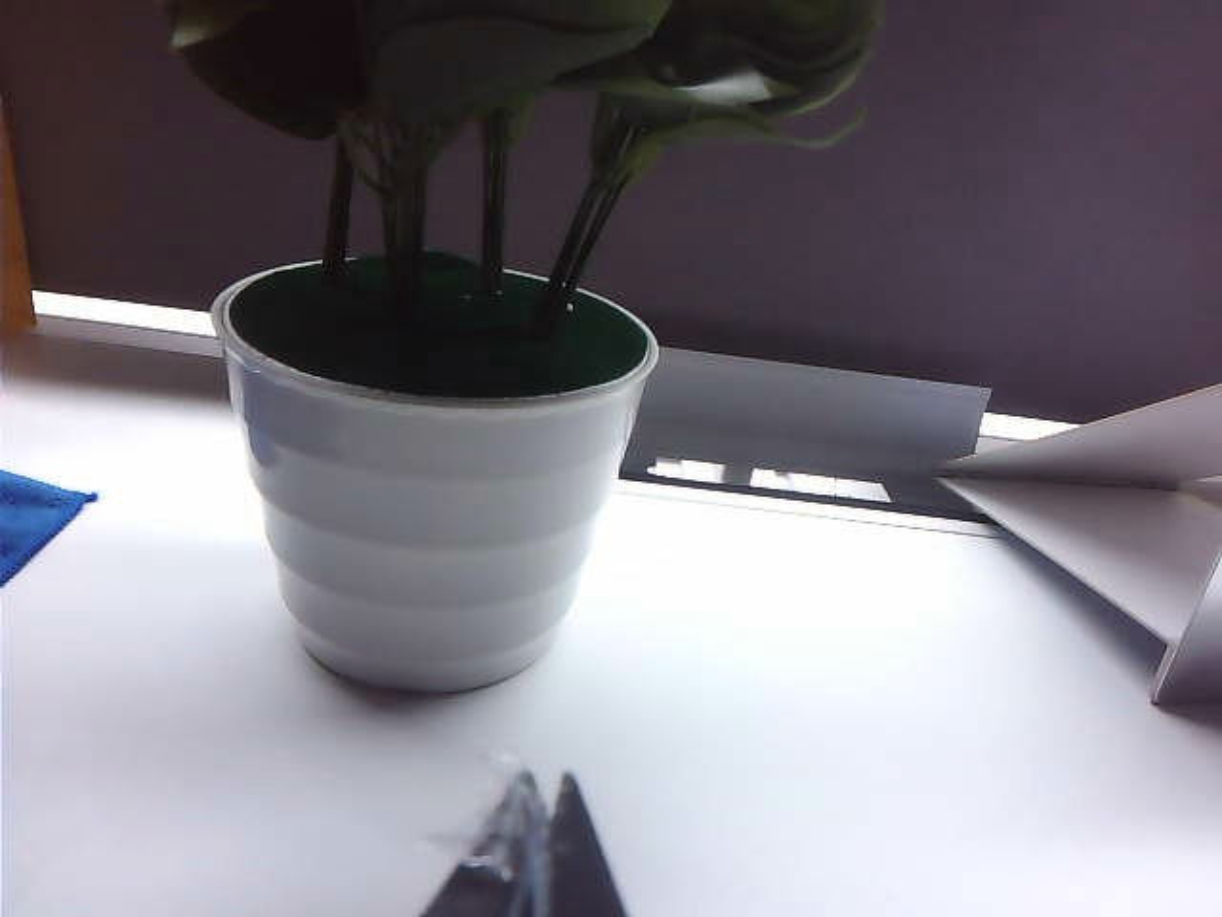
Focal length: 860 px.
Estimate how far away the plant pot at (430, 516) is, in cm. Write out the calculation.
Physical size ≈ 12.6 cm
Edges: (250, 466), (603, 501)
Size in pixels = √((603 − 250)² + (501 − 466)²) = 355 px
Depth = focal length × physical size ÷ size in pixels = 860 × 12.6 ÷ 355 = 30.5 cm
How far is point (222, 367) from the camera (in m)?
0.59
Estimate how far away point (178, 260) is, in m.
0.61
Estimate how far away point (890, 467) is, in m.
0.60
